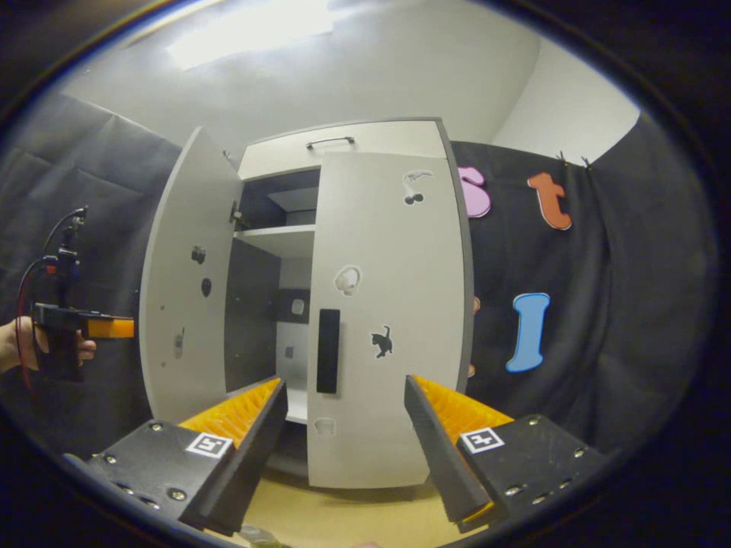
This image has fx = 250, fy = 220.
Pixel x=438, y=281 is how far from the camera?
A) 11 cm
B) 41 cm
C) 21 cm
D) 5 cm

B)

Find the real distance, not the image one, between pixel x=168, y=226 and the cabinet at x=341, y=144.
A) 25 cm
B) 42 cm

B)

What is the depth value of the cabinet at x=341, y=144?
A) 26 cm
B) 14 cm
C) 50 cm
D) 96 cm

C)

